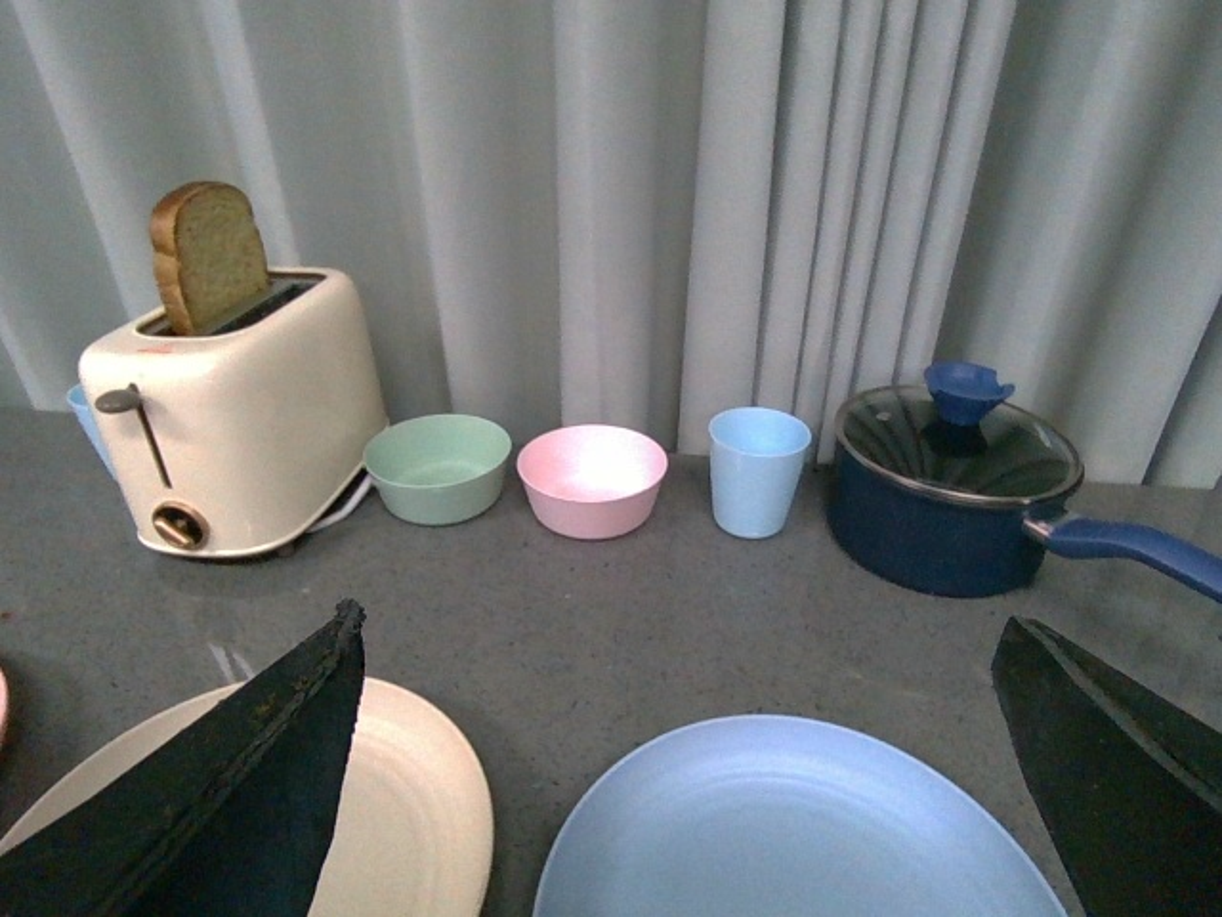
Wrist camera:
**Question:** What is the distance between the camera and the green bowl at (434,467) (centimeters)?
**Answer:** Its depth is about 65.1 centimeters.

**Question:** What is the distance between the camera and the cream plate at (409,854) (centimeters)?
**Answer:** Its depth is about 34.8 centimeters.

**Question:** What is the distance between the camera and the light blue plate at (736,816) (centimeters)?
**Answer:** Its depth is about 37.3 centimeters.

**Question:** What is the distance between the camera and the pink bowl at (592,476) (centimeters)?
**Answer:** Its depth is about 63.4 centimeters.

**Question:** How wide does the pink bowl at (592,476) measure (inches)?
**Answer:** Best guess: 4.2 inches.

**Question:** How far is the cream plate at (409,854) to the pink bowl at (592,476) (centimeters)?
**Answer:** They're about 34.2 centimeters apart.

